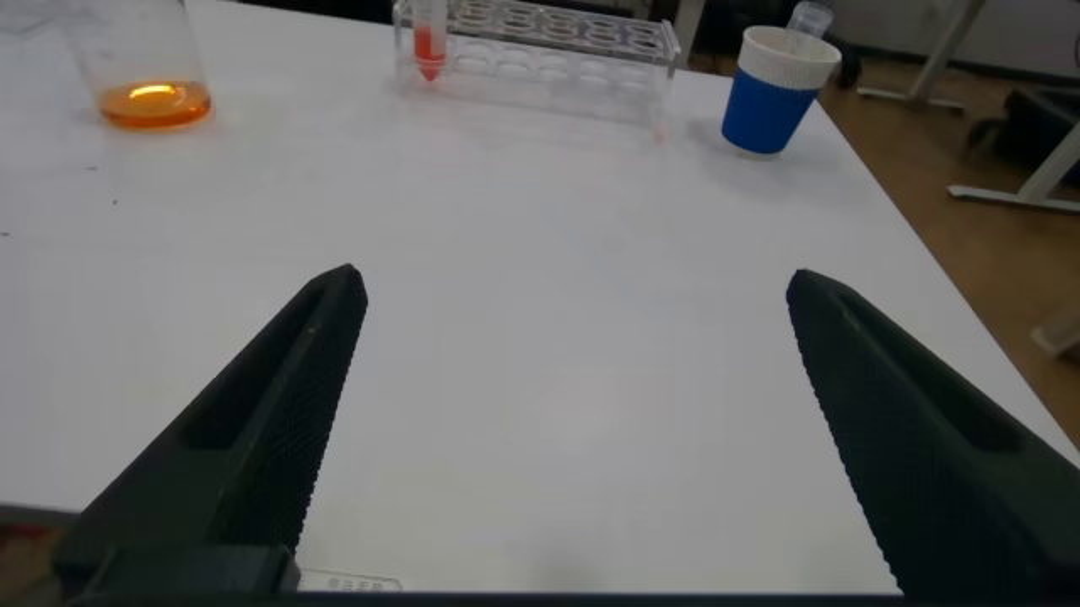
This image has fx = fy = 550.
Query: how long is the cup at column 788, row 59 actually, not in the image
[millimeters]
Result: 101
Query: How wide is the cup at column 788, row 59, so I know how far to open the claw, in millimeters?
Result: 65
